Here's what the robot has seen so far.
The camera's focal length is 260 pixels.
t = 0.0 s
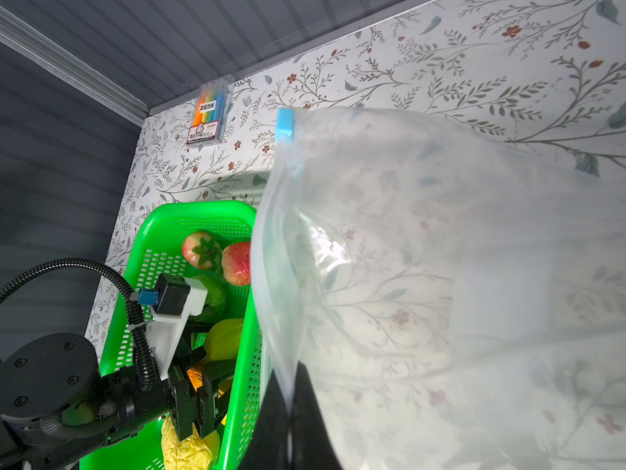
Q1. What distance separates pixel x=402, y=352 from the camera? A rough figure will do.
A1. 28 centimeters

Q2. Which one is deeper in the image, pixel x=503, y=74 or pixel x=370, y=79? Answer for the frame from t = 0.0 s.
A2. pixel x=370, y=79

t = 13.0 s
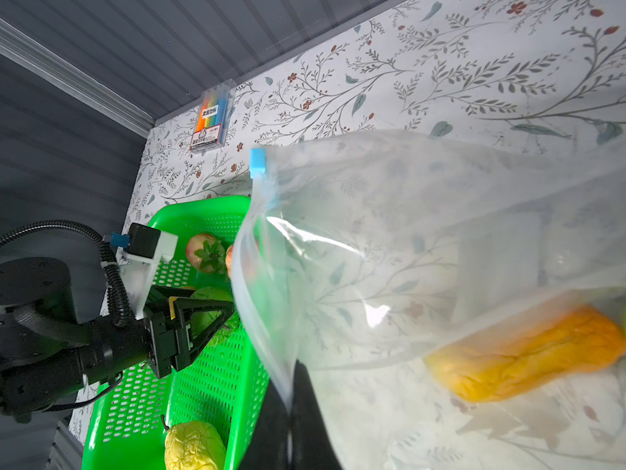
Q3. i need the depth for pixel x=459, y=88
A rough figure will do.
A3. 31 centimeters

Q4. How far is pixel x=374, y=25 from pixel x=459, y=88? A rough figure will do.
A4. 17 centimeters

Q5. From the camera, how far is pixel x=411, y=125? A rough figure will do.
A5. 32 centimeters

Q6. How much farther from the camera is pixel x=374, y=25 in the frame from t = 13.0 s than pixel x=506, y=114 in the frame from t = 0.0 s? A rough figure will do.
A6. 10 centimeters

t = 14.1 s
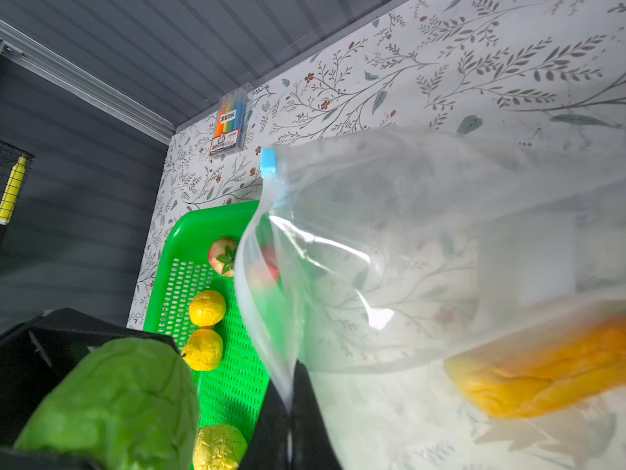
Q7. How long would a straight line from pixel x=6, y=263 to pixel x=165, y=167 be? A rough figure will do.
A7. 38 centimeters

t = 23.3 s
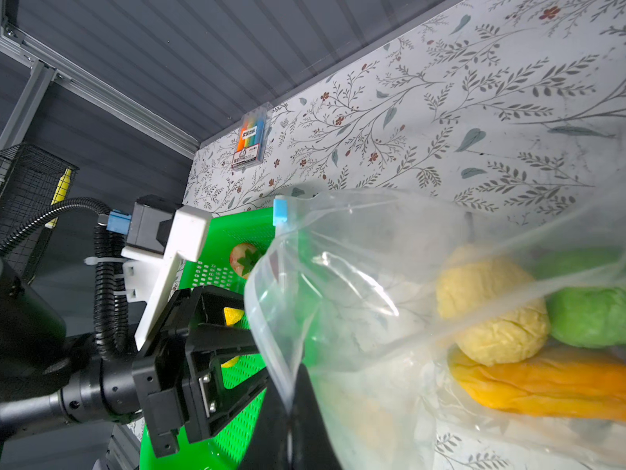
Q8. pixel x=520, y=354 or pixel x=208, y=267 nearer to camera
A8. pixel x=520, y=354

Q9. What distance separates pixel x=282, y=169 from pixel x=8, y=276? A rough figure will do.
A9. 41 centimeters

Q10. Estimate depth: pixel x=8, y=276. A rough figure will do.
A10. 13 centimeters

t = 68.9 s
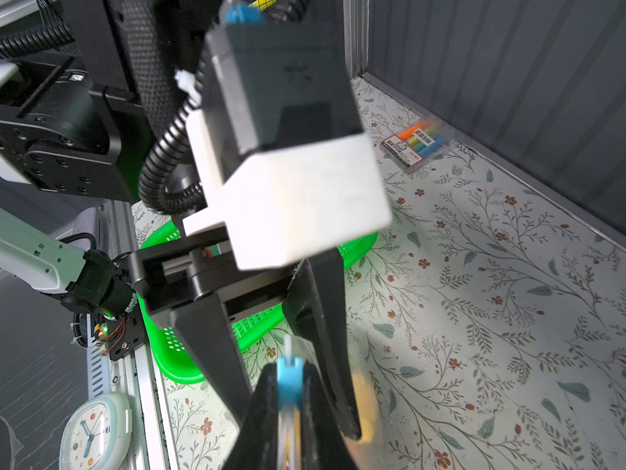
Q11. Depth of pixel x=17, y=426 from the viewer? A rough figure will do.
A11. 42 centimeters

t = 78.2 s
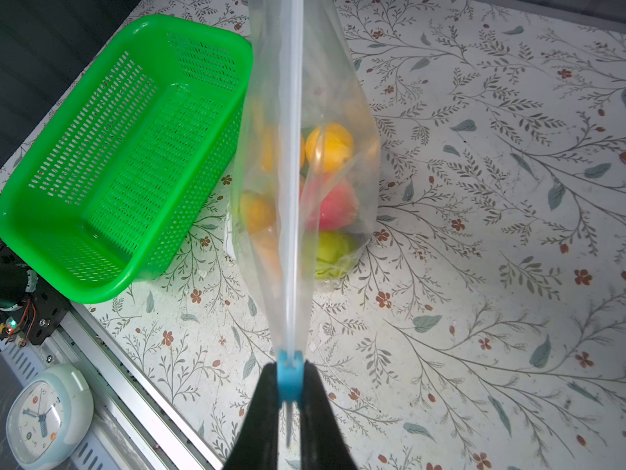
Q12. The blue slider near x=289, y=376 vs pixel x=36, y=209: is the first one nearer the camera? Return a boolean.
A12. true

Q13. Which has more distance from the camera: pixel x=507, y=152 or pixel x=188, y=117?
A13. pixel x=188, y=117

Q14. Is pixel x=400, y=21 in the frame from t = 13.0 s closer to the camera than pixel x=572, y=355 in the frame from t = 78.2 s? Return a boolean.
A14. false

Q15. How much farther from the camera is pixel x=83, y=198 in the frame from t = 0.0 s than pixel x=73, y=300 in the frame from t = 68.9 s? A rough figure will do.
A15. 23 centimeters

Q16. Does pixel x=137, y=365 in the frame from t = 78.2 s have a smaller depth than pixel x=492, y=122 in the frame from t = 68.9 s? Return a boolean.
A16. true

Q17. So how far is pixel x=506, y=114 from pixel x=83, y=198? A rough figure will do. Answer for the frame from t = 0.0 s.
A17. 84 centimeters

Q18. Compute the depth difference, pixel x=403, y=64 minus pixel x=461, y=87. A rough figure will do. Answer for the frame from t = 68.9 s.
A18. 9 centimeters

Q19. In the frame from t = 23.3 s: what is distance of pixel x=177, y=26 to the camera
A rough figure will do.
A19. 48 centimeters

